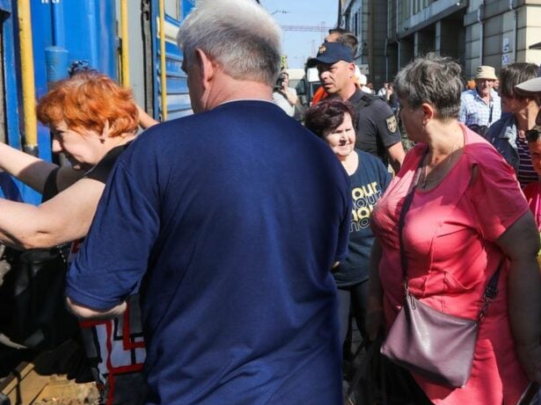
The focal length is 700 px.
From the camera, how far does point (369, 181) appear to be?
3.41 m

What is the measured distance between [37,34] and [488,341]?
8.21 feet

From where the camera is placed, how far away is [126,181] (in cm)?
144

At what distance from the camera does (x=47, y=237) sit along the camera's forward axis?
1.80 metres

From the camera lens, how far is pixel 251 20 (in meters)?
1.58

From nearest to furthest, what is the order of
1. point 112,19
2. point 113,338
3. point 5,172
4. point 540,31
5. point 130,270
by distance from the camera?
1. point 130,270
2. point 113,338
3. point 5,172
4. point 112,19
5. point 540,31

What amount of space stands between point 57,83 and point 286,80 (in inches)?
431

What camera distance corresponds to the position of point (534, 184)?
3245 millimetres

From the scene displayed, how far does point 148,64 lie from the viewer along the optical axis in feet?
15.1

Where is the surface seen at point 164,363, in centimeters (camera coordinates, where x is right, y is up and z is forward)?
(-23, -35, 151)

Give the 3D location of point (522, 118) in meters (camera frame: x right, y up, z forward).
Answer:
(1.35, 0.45, 3.73)

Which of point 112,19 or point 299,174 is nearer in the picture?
point 299,174

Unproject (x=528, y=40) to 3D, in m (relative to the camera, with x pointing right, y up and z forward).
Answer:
(5.67, 3.56, 15.31)

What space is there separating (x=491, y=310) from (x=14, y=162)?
5.73 ft

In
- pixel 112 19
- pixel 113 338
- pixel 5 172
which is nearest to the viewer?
pixel 113 338

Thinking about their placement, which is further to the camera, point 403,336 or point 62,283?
point 62,283

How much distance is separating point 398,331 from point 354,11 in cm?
4250

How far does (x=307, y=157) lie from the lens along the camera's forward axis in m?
1.59

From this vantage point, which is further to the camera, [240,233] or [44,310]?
[44,310]

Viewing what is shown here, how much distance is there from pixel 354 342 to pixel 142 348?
2.40m

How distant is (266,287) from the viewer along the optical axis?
150 centimetres

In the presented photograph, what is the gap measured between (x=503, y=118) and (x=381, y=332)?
2030mm

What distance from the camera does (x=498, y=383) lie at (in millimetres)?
2209
